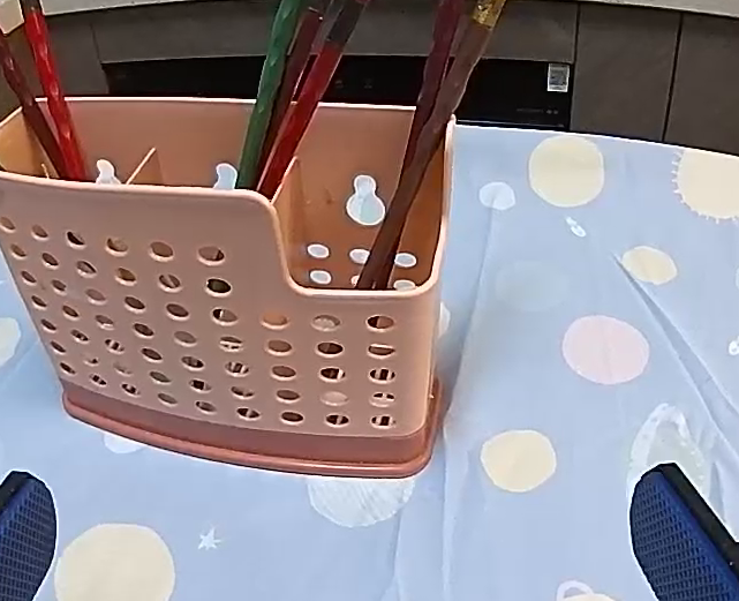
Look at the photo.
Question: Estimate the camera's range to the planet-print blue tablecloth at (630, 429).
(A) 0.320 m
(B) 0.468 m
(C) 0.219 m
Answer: (A) 0.320 m

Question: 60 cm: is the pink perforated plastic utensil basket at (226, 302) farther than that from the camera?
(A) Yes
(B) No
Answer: (B) No

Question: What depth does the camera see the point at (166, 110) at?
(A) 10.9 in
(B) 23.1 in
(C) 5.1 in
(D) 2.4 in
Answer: (A) 10.9 in

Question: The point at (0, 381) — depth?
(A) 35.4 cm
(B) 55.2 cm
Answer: (A) 35.4 cm

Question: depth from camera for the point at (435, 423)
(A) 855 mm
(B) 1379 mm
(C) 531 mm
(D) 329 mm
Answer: (D) 329 mm

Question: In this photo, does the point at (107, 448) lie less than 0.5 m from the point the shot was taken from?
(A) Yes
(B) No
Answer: (A) Yes

